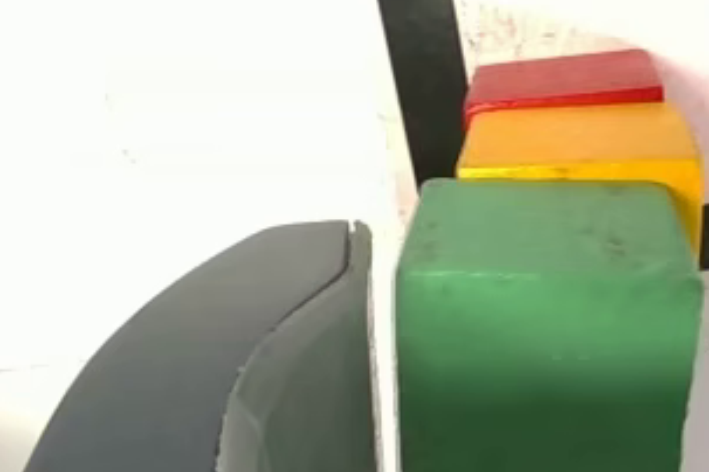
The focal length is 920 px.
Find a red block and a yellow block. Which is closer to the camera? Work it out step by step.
Red block: at (588, 78), depth ≈ 19.5 cm
Yellow block: at (625, 141), depth ≈ 15.8 cm
Depths: 15.8 < 19.5
Closer: yellow block
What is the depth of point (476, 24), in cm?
22.0
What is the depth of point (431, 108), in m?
0.23
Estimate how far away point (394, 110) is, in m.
0.23
